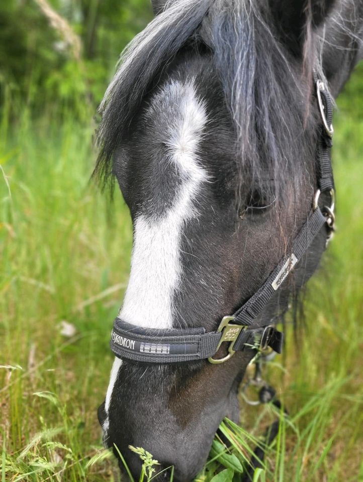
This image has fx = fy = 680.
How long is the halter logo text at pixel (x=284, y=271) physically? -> 4.5 centimetres.
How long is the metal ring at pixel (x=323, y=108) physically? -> 6.6 centimetres.
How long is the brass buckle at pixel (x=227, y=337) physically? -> 5.3 centimetres.
